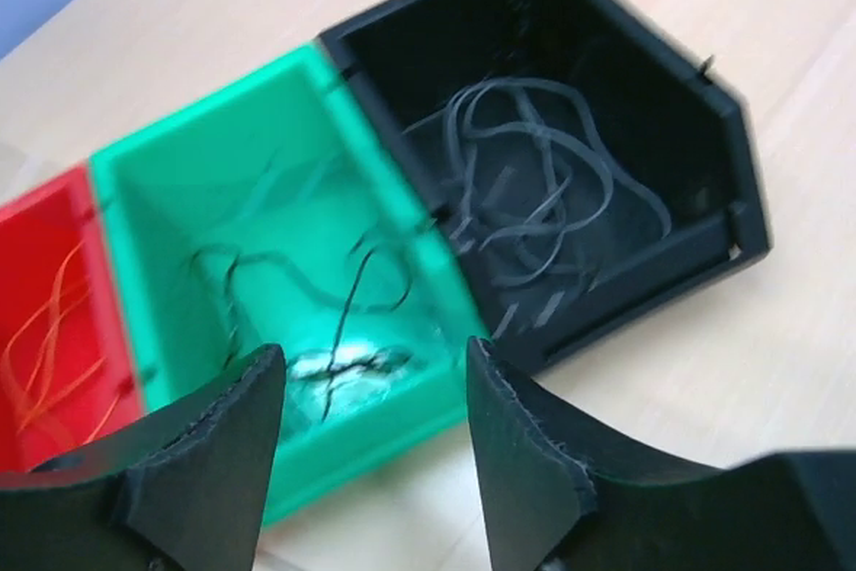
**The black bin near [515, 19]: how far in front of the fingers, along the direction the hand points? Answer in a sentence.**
Looking down the gripper's axis, the fingertips are behind the black bin near [515, 19] by 21.5 cm.

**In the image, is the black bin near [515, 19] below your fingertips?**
No.

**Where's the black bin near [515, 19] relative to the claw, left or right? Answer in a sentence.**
To reach the black bin near [515, 19], the hand has to go right.

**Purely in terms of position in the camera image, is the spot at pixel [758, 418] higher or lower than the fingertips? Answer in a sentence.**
In the camera image, the spot at pixel [758, 418] appears lower than the fingertips.

